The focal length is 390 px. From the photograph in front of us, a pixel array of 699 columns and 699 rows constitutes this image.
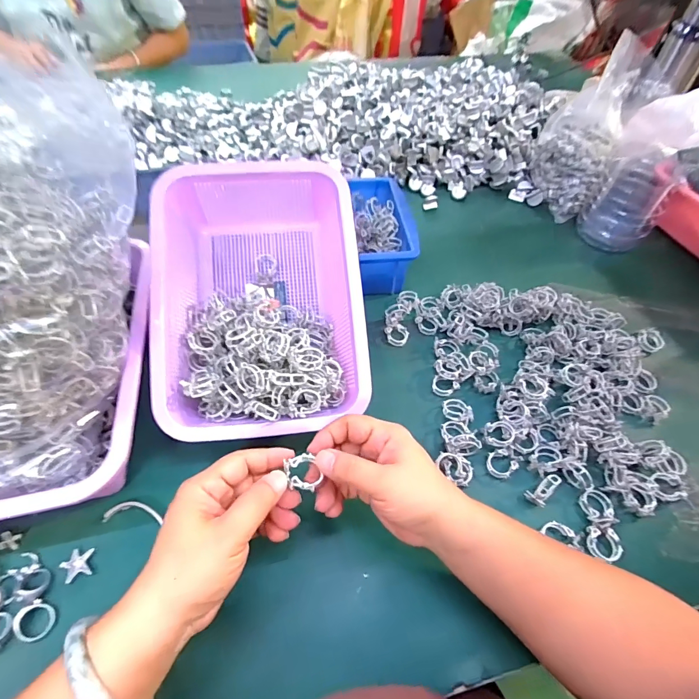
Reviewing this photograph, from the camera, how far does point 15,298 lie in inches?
9.17

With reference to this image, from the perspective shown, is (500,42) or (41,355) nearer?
(41,355)

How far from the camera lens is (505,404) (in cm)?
41.3

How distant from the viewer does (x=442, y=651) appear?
29.7 centimetres

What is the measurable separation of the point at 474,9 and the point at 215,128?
2107mm

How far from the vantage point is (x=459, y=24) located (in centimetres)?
211.6

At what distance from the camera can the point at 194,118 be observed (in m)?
0.716

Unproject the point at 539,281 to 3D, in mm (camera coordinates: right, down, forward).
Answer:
(290, -104, 600)

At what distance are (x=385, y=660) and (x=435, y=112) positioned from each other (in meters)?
0.785

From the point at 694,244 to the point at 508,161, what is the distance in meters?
0.301

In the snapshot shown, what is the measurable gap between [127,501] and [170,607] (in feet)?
0.511

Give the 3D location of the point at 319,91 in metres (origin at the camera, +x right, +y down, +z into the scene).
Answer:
(-0.055, -0.470, 0.718)

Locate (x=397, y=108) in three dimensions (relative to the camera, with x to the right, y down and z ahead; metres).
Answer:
(0.085, -0.428, 0.701)

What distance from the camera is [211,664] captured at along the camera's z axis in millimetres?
292

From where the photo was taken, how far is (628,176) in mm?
576

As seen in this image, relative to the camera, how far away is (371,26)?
181.9 cm

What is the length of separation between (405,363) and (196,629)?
31.4 centimetres

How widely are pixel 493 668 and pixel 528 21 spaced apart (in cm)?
240.4

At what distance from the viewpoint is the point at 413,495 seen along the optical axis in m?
0.272

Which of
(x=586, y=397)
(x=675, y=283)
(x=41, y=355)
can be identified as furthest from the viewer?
(x=675, y=283)

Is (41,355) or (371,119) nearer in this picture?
(41,355)

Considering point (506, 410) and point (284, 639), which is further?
point (506, 410)

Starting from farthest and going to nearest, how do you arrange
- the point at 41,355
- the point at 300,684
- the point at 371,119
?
1. the point at 371,119
2. the point at 300,684
3. the point at 41,355
